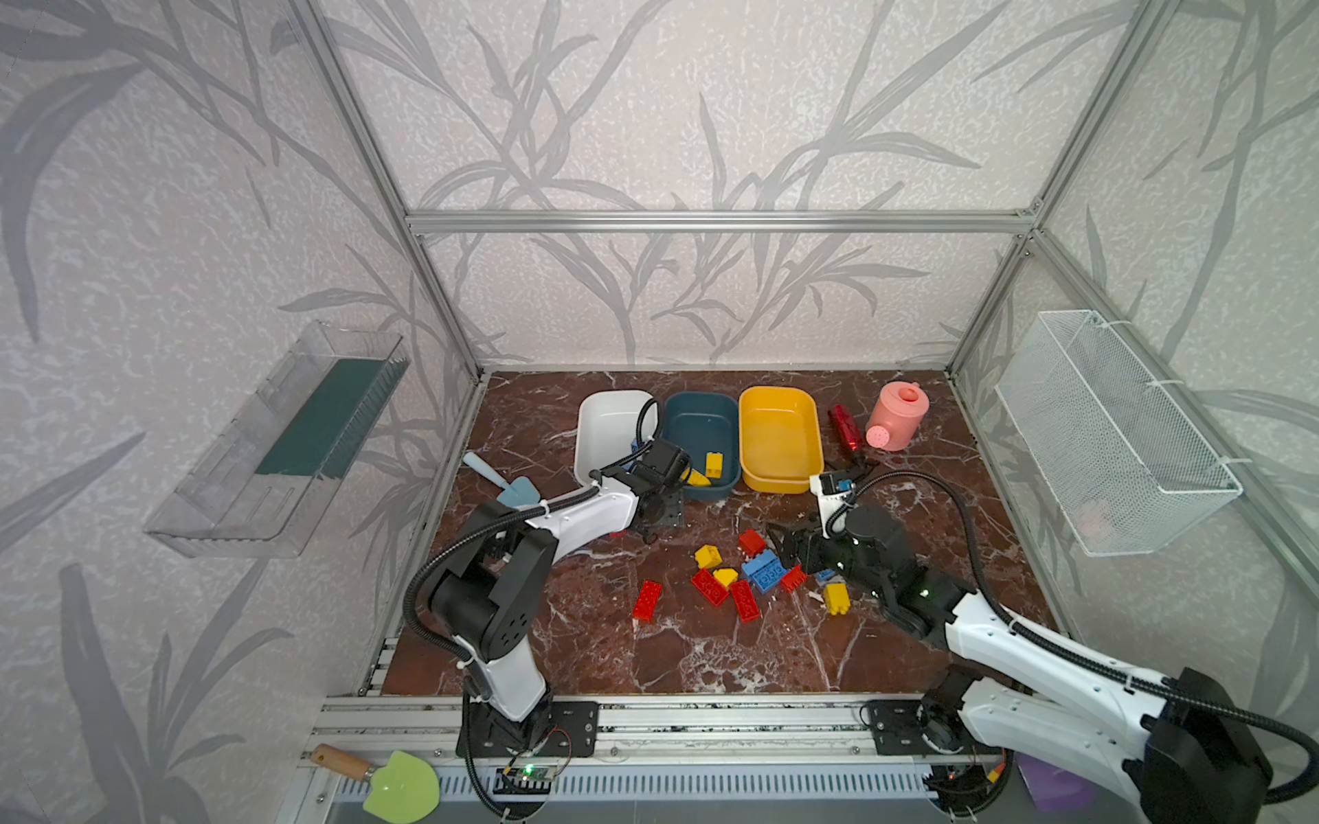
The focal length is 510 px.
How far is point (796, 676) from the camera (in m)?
0.799
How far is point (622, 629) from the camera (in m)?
0.848
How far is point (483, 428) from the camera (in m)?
1.122
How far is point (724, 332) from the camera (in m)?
1.200
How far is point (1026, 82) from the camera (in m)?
0.809
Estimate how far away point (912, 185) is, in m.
0.938
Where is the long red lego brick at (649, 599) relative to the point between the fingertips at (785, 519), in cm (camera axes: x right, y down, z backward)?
-22.3, 14.6, -4.7
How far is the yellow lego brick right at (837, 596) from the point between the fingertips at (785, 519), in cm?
16.6
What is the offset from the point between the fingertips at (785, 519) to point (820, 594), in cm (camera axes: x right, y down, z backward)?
7.3, 14.4, -6.6
